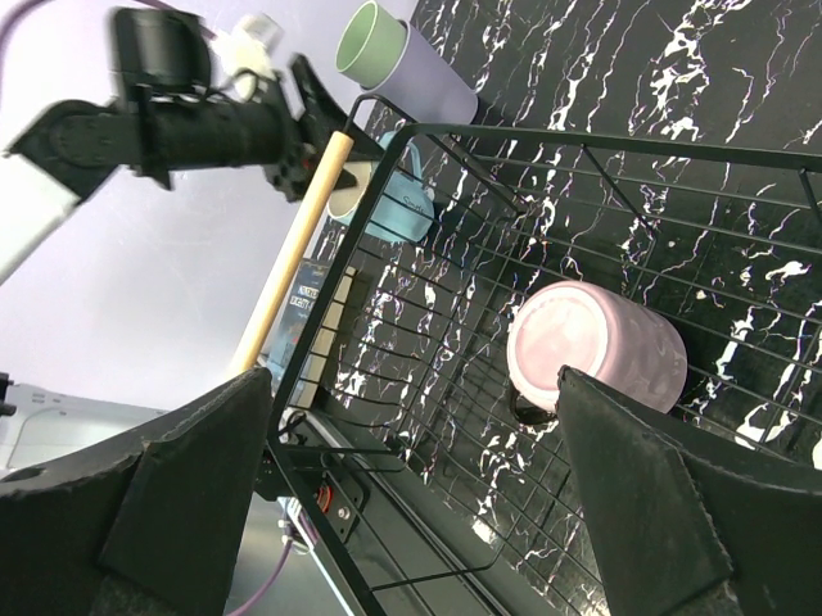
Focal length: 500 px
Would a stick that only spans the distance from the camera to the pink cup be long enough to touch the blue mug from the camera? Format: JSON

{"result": "no"}

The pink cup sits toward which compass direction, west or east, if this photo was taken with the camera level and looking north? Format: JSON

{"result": "east"}

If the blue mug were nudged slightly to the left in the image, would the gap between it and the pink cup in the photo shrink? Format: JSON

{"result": "no"}

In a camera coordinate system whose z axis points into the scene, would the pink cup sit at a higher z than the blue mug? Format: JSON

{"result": "no"}

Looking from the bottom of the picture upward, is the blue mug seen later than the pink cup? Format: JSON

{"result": "yes"}

